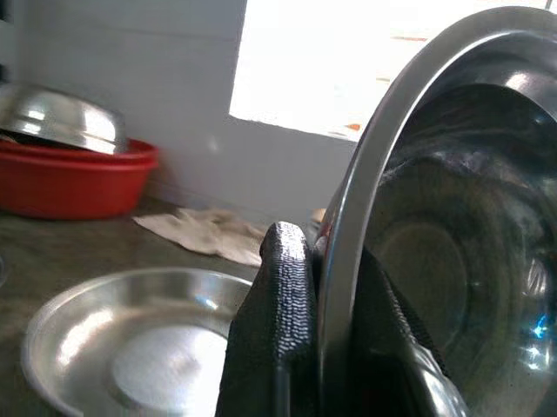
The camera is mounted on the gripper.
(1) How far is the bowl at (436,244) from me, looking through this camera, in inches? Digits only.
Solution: 5.3
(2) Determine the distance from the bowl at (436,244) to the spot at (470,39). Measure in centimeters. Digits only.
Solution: 7.9
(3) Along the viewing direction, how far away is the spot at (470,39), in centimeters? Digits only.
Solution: 8.0
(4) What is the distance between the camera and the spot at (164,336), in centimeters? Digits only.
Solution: 27.5
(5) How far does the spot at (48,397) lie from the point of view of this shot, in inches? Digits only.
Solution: 7.6
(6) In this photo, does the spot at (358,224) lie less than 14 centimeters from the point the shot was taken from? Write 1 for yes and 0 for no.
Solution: 1
